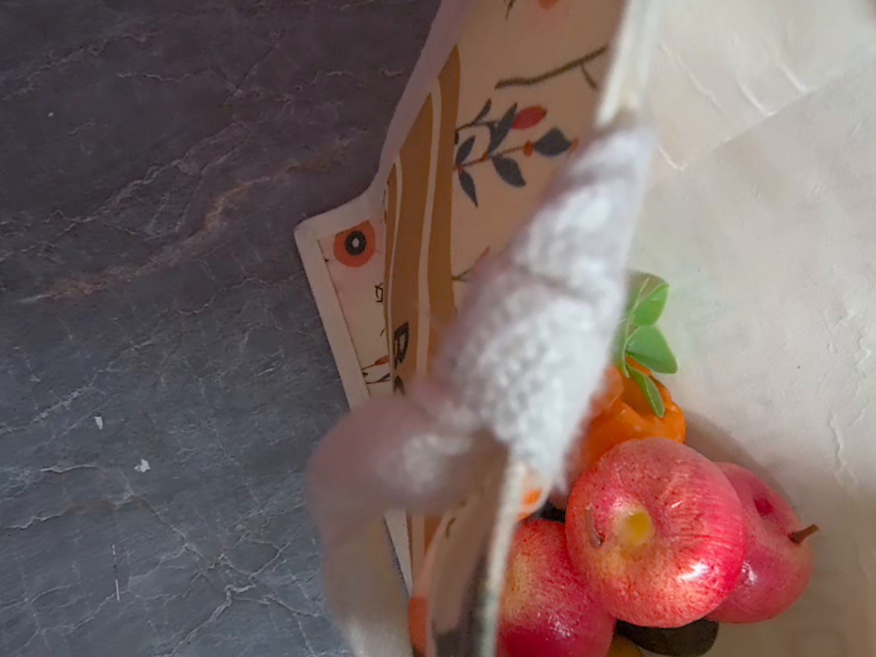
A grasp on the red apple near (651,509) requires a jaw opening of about 2 inches.
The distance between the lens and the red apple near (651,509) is 8 inches.
